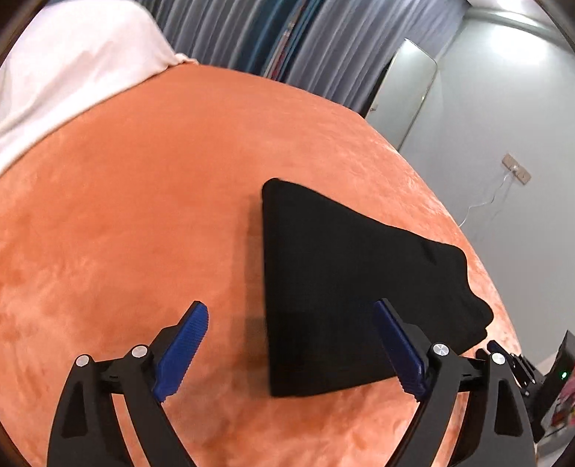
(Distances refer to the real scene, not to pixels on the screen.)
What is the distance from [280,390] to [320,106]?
1.16 metres

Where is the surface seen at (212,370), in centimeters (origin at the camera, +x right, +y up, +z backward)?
(-5.7, -10.1, -14.2)

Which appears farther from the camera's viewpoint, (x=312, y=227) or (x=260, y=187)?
(x=260, y=187)

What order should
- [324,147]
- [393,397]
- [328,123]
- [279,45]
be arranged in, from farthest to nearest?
[279,45], [328,123], [324,147], [393,397]

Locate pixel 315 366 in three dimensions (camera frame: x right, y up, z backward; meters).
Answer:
(0.020, -0.099, -0.150)

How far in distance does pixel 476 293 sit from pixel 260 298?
19.04 inches

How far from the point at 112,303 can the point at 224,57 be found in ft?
6.49

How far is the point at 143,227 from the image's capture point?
207mm

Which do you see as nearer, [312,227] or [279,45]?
[312,227]

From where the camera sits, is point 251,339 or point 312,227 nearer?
point 251,339

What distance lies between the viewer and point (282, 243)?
0.22 metres

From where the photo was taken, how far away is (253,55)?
1410 millimetres

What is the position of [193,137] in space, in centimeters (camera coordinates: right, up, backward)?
(-17.4, 17.9, -37.3)

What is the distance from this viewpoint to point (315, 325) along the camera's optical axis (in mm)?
173

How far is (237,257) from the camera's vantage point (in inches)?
9.04

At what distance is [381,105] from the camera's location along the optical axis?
2.43m

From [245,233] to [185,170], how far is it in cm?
13.9

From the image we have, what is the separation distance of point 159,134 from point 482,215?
1692 mm

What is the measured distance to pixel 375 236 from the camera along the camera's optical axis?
0.27 meters

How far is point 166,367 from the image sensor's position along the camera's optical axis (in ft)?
0.21

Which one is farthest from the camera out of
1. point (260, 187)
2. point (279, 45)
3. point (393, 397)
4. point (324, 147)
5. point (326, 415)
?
point (279, 45)

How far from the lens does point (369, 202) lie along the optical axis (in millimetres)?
430

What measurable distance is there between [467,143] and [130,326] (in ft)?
6.58
